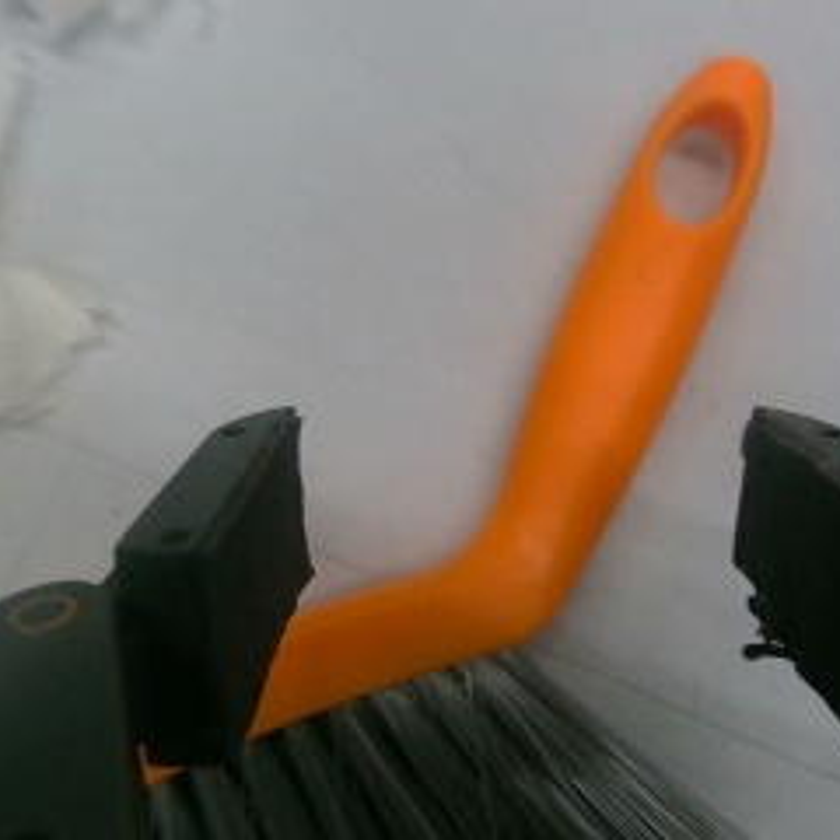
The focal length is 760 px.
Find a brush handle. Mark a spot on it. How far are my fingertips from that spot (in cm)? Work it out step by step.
Where the fingertips would meet: pixel (513, 463), depth ~ 11.2 cm
Brush handle: pixel (453, 614), depth ~ 12.6 cm
Ahead = object depth - fingertip depth = 12.6 - 11.2 = 1.4 cm
Right of the fingertips ~ -0.9 cm
Down from the fingertips ~ 2.6 cm
Total distance = sqrt(ahead**2 + right**2 + down**2) = sqrt(1.4**2 + (-0.9)**2 + 2.6**2) = 3.1 cm
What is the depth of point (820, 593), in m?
0.080
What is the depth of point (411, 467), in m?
0.147
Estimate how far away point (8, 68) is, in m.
0.161
